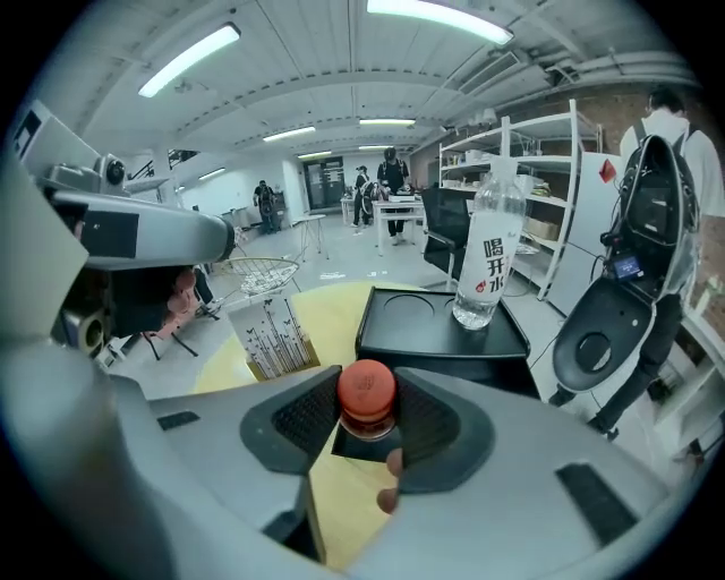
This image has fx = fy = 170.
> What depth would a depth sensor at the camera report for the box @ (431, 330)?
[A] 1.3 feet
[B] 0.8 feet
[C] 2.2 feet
[B] 0.8 feet
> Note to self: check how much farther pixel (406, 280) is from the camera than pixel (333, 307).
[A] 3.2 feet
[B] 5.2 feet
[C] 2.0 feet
[B] 5.2 feet
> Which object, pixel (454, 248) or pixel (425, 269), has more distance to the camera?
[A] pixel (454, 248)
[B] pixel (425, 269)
[B] pixel (425, 269)
